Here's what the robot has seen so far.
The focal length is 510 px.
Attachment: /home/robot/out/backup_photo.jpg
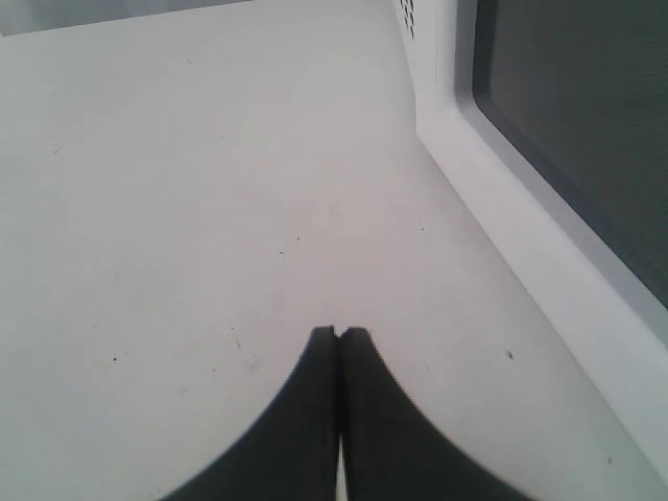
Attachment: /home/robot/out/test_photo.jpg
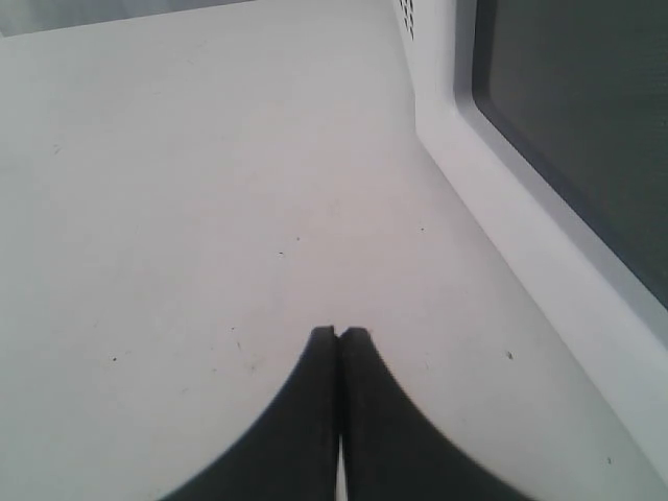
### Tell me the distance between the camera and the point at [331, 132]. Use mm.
393 mm.

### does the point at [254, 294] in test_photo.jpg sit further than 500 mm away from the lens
No.

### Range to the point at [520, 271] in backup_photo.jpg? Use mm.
261 mm.

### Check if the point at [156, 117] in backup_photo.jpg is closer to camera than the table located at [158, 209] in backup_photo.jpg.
No.

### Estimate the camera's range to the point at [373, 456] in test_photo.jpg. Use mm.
69 mm.

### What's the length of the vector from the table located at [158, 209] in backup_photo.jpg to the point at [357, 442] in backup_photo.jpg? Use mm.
294 mm.

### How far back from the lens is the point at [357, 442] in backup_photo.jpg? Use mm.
73 mm.

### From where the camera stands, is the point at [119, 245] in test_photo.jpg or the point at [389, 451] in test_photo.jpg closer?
The point at [389, 451] in test_photo.jpg.

